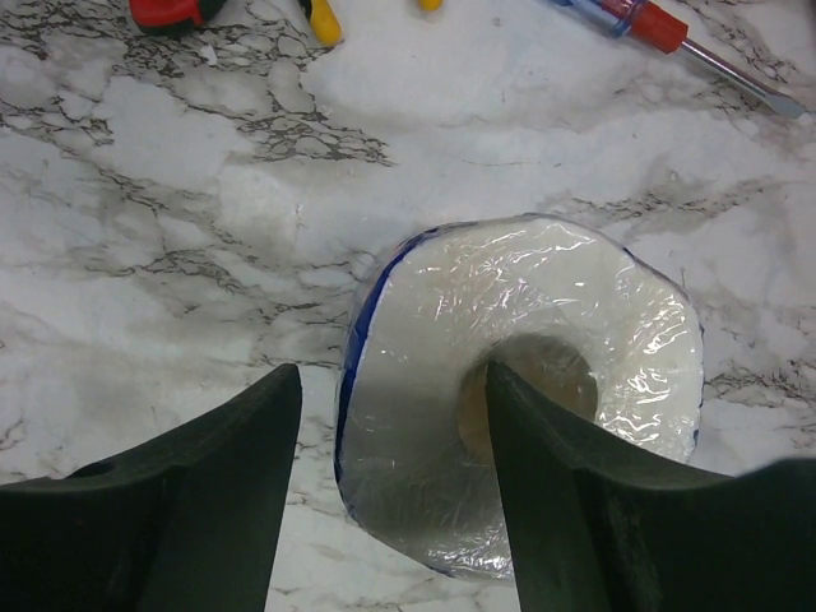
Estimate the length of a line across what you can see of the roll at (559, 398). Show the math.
Real span: about 10.1 cm
Opposite edges: (340, 385), (699, 407)
Span in the image = sqrt((699 - 340)^2 + (407 - 385)^2) = 360 px
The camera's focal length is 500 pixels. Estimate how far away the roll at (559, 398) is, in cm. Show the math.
Distance = focal length * real span / span in the image = 500 * 10.1 / 360 = 14.0 cm
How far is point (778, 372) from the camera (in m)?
0.270
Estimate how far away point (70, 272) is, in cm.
22.2
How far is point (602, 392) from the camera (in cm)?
13.8
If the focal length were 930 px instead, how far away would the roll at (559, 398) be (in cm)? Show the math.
Distance = focal length * real span / span in the image = 930 * 10.1 / 360 = 26.1 cm
